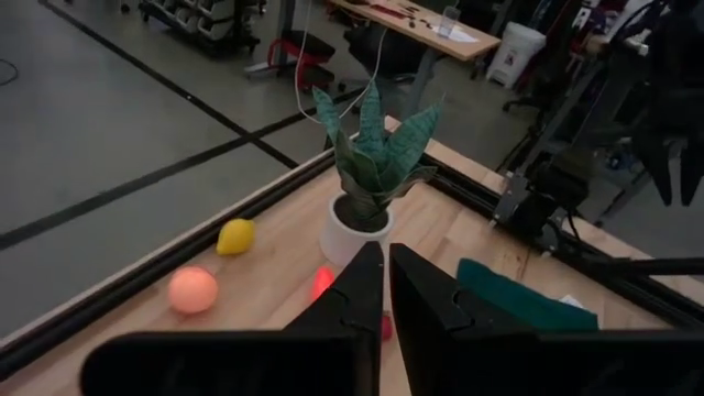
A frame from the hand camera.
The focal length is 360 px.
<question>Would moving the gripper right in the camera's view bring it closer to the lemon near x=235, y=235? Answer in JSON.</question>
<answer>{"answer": "no"}</answer>
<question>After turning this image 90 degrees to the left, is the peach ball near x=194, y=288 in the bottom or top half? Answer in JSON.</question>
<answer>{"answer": "bottom"}</answer>
